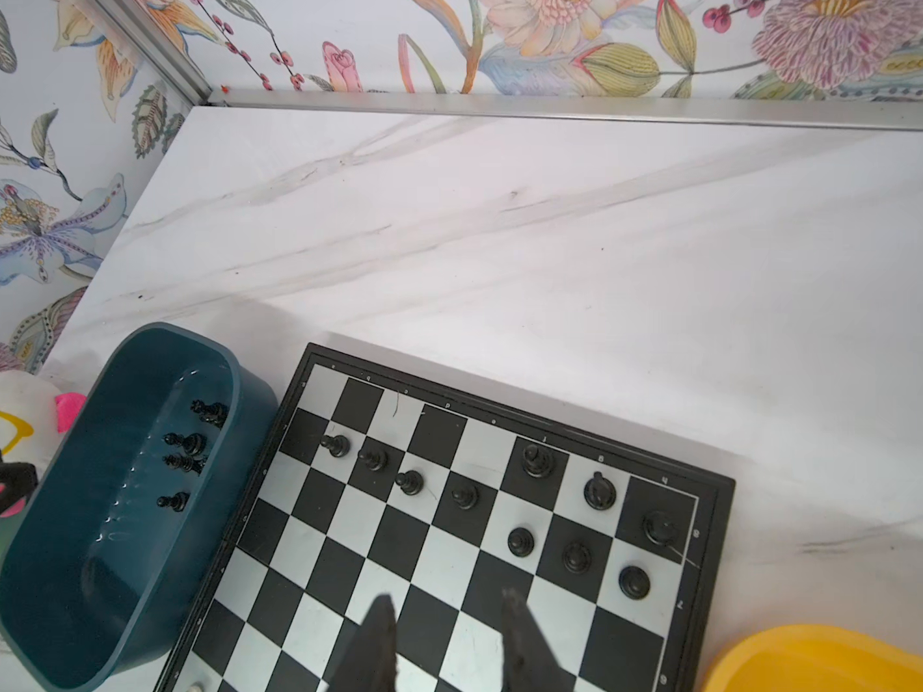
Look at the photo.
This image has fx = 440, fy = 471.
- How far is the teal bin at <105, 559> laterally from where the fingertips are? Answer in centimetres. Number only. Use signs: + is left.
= +30.1
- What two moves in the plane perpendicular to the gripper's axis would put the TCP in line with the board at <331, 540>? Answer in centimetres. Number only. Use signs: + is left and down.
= [+7.6, +15.2]
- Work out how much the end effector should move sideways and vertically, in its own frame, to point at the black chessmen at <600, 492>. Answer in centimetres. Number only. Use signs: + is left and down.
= [-8.8, +7.5]
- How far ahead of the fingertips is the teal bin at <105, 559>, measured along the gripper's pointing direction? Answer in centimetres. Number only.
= 22.0
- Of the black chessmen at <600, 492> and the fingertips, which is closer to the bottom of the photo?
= the fingertips
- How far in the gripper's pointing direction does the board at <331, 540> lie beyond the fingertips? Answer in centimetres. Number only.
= 16.3
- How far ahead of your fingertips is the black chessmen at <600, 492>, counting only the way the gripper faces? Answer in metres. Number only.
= 0.122
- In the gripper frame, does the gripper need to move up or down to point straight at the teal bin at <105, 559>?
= down
